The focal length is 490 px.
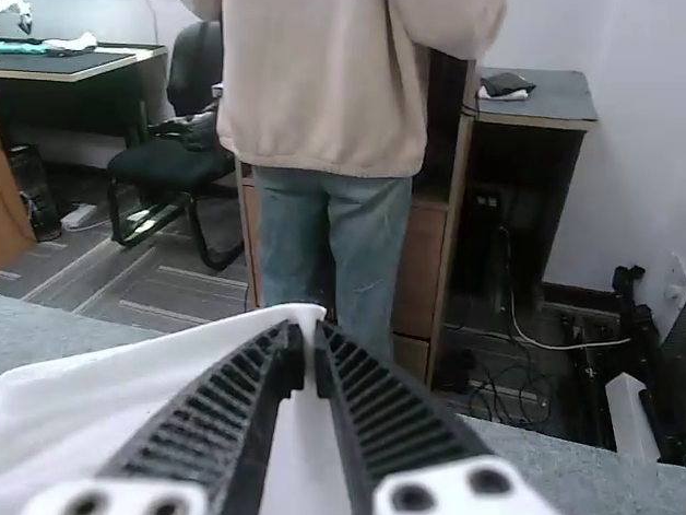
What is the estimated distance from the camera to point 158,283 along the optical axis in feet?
6.115

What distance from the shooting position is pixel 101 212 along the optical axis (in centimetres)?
229.0

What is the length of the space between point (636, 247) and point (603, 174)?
287 millimetres

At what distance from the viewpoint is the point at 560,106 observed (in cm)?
123.7

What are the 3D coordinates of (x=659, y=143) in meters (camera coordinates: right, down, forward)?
(0.958, -0.345, 1.517)

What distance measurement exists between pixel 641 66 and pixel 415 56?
1.017 metres

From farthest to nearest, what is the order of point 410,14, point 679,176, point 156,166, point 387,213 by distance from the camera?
point 156,166, point 679,176, point 387,213, point 410,14

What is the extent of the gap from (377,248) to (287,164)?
0.865 ft

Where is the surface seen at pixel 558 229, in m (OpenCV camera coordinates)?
(0.748, -0.099, 1.738)

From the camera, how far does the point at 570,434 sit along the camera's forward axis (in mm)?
1385

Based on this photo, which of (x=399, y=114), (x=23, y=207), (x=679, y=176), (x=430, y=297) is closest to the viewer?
(x=399, y=114)

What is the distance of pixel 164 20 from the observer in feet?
6.623

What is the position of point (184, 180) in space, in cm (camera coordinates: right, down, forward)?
(-55.8, -26.8, 173.3)

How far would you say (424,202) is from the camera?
118.3 centimetres

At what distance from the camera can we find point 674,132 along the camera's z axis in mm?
1487

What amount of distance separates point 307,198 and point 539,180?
0.906 meters

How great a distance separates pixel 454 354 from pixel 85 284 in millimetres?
1355

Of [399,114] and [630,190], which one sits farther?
[630,190]

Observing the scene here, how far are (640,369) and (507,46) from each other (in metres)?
1.027

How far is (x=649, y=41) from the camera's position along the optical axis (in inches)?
55.35

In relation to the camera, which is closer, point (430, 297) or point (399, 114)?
point (399, 114)

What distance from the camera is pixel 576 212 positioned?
66.87 inches

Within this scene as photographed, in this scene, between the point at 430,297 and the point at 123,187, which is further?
the point at 123,187
